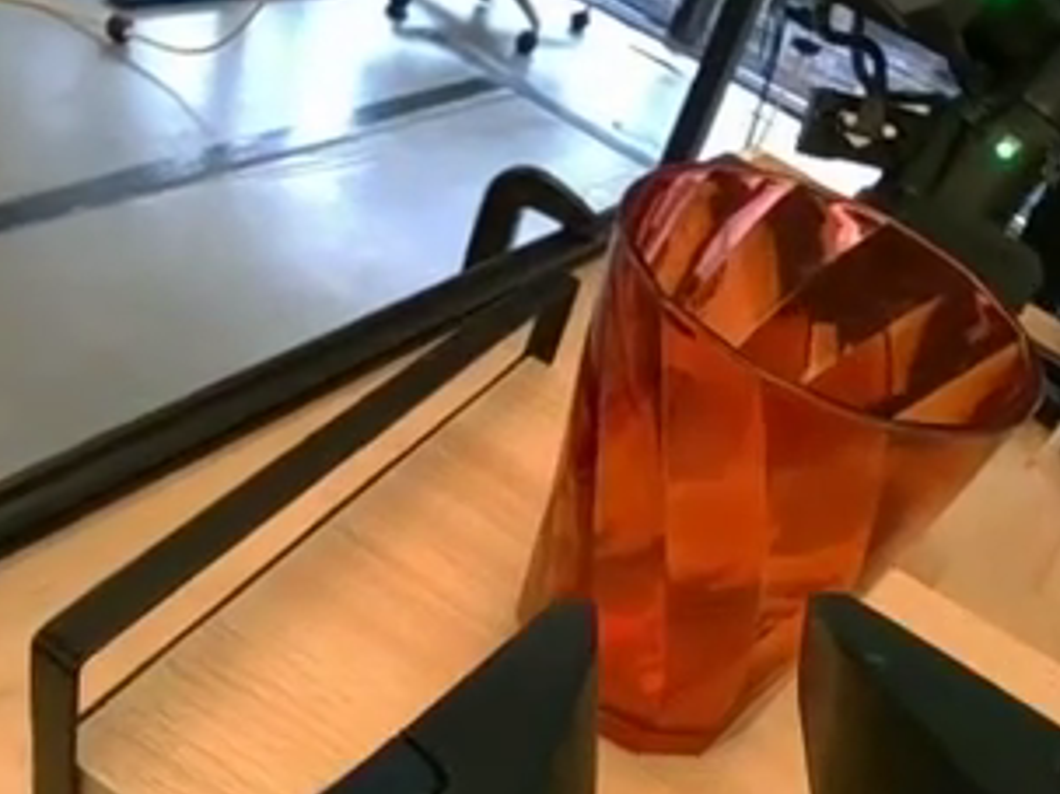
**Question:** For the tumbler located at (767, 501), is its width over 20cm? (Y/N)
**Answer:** N

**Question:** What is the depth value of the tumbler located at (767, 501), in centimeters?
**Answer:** Roughly 21.0cm from the viewpoint.

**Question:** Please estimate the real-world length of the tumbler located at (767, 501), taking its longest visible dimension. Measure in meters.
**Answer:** It's about 0.120m long.

